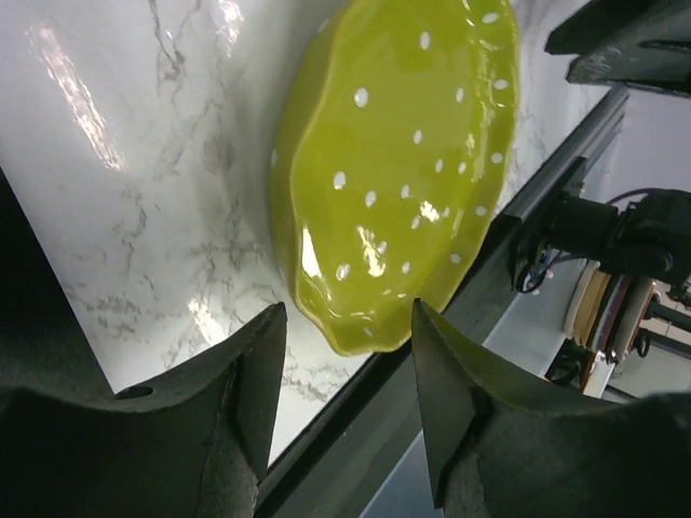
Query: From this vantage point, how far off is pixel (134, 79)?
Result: roughly 11.5 cm
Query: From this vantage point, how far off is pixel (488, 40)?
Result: roughly 22.4 cm
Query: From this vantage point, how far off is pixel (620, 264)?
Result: roughly 41.9 cm
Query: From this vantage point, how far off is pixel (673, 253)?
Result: roughly 38.5 cm
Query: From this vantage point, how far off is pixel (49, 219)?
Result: roughly 11.1 cm
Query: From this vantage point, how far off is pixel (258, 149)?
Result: roughly 15.5 cm
